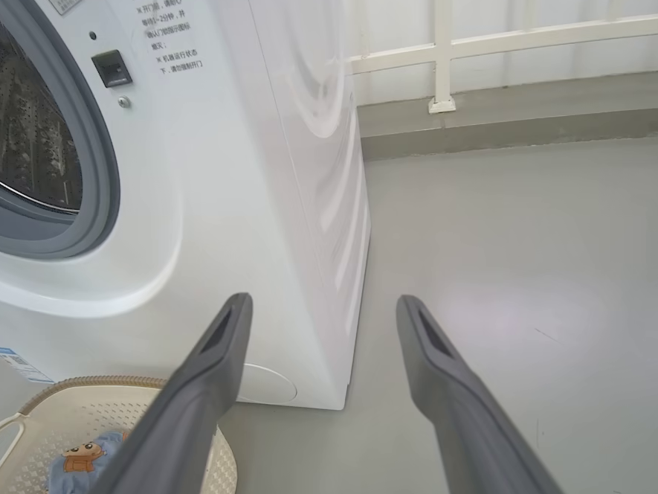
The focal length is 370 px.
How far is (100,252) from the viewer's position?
1.181 feet

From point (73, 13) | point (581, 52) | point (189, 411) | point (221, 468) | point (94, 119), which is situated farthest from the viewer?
point (581, 52)

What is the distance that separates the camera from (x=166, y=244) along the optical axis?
326 mm

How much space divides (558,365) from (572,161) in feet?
1.796

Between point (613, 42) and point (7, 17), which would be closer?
point (7, 17)

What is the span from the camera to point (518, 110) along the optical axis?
0.917 meters

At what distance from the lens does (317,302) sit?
0.358 metres

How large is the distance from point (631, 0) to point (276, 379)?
3.646ft

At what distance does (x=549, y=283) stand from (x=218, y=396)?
63.7cm

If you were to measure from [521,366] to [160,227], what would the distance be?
1.573 feet

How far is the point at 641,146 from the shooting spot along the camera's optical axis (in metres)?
0.826

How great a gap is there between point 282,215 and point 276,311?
115 mm

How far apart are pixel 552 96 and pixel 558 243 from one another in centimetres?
50.9

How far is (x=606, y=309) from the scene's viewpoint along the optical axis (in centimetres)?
53.6

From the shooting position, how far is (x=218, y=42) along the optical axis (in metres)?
0.195

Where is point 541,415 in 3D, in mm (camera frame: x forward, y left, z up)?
(443, -255, -203)

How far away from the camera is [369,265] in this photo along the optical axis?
70.1 cm

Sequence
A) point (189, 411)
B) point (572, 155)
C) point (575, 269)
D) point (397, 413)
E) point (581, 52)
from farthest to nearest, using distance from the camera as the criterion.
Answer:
1. point (581, 52)
2. point (572, 155)
3. point (575, 269)
4. point (397, 413)
5. point (189, 411)

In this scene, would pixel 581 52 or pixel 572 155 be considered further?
pixel 581 52

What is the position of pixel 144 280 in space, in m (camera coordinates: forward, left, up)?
(0.369, 0.193, -0.035)

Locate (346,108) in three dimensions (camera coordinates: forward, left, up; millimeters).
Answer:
(519, -25, 198)

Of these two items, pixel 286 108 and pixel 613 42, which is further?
pixel 613 42

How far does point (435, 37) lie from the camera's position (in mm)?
872
